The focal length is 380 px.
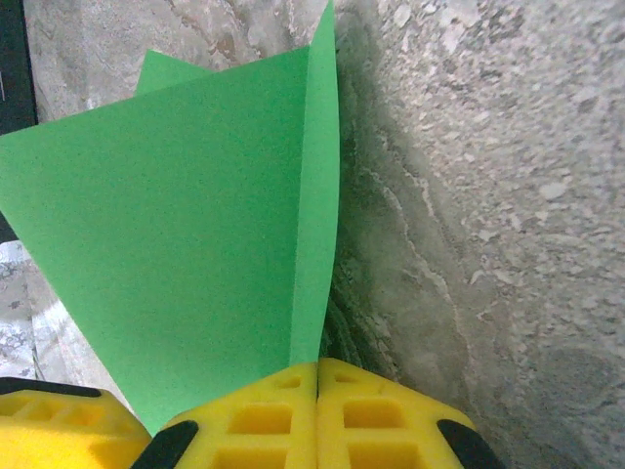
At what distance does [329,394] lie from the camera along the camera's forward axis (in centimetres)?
7.2

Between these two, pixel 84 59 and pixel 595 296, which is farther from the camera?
pixel 84 59

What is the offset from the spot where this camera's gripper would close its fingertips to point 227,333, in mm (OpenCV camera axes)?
(-25, -8, 13)

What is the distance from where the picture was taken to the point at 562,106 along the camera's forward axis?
2.39 inches

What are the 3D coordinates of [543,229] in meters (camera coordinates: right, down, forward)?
(0.040, -0.001, 0.065)

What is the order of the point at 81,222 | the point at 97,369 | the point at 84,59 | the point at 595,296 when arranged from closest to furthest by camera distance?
1. the point at 595,296
2. the point at 81,222
3. the point at 84,59
4. the point at 97,369

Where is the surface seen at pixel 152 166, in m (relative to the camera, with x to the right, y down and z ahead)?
(-0.041, -0.017, 0.097)

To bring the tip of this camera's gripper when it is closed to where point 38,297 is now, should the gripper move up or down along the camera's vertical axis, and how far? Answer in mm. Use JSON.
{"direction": "down", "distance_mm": 43}

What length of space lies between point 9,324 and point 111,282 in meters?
0.62

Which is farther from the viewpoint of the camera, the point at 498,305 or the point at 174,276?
the point at 174,276

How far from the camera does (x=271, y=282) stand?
0.10 metres

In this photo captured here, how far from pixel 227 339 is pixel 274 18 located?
90 mm

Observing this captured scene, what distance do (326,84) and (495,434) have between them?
0.272 ft

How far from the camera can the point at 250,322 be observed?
105mm

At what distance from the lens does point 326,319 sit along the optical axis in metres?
0.11

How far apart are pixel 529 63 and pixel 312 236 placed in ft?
0.19

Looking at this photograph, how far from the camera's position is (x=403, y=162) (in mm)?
83

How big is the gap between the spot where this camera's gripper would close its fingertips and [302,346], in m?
0.01

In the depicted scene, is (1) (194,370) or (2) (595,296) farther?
(1) (194,370)

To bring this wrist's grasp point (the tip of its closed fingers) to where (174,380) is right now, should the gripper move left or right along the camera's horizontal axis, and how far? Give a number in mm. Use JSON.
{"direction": "left", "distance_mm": 41}

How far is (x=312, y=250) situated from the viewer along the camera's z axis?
0.10 m

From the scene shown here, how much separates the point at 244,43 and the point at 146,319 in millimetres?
86

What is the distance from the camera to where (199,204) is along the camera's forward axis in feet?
0.33

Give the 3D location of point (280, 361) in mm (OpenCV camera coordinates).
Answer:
(-9, 36, 107)

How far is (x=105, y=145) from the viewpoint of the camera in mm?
94

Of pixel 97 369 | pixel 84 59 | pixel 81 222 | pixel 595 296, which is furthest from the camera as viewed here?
pixel 97 369

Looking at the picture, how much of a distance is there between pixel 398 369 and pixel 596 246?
50 mm
